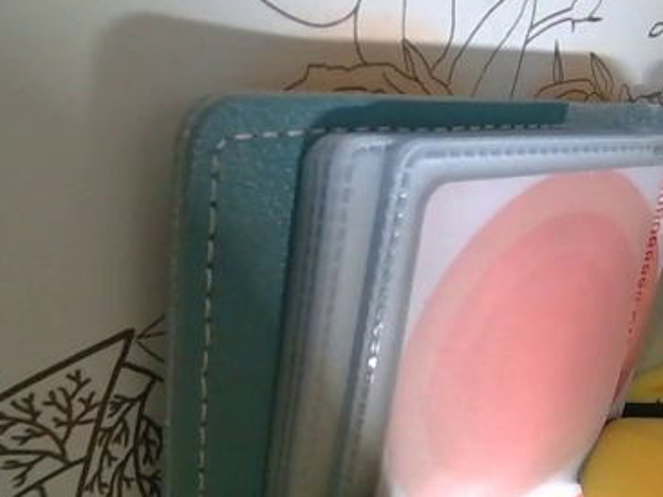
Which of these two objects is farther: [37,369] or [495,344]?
[495,344]

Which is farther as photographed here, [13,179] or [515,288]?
[515,288]

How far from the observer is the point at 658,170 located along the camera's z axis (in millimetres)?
103

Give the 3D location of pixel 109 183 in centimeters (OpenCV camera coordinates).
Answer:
(-2.1, -0.6, 6.7)

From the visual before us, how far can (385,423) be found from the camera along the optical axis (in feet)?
0.276

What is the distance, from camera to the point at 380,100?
7.6 cm

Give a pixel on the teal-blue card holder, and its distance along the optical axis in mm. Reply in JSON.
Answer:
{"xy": [235, 337], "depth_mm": 73}

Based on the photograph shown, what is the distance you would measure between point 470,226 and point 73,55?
0.045m

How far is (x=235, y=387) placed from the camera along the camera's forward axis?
0.075m

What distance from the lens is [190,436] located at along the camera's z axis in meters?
0.075

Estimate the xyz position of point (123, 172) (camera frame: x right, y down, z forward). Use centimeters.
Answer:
(-1.9, -0.7, 6.7)

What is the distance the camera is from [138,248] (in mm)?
71

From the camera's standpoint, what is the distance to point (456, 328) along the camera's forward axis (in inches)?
3.39

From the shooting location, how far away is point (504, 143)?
0.262 feet

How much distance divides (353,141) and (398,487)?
1.85 inches

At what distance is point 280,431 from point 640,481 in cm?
6.5

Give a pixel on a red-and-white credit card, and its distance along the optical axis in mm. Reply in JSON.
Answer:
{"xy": [513, 337], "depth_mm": 94}

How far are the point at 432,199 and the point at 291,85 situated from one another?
0.019 m
